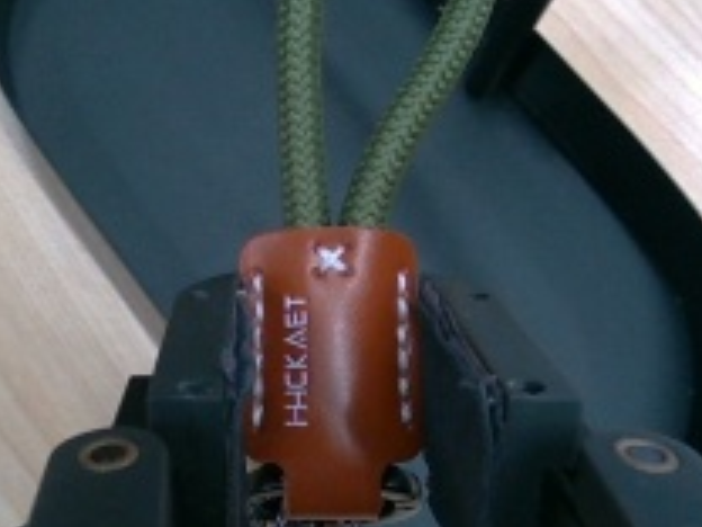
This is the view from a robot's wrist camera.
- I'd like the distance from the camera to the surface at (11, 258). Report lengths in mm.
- 236 mm
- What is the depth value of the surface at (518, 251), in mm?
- 260 mm
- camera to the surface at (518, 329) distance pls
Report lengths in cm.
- 9.0 cm
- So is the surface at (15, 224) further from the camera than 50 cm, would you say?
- nope
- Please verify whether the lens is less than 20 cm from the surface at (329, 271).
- yep
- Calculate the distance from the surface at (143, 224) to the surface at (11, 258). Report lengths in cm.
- 4.6 cm
